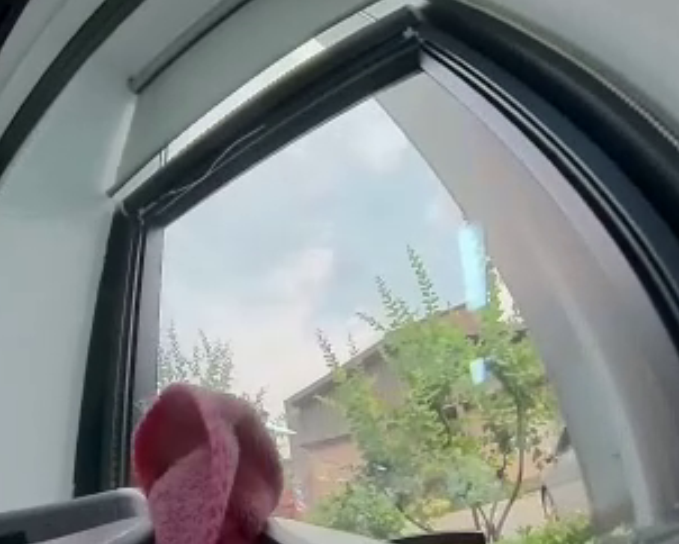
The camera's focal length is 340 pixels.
Seen from the camera, pixel (216, 91) lies at a depth of 64 cm.
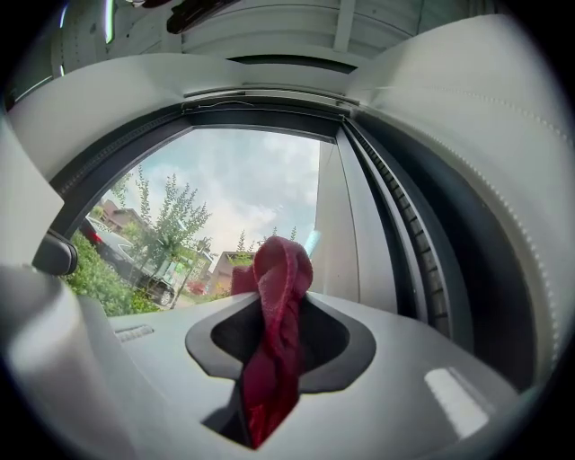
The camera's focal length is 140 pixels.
Seen from the camera, pixel (385, 268) lies at a depth of 10 cm.
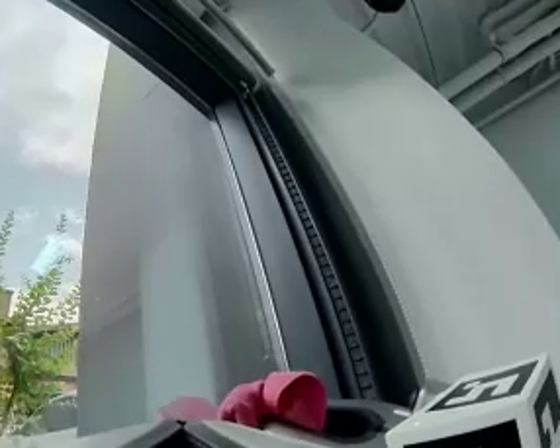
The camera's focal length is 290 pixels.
Seen from the camera, pixel (388, 257) lies at a depth of 41 cm.
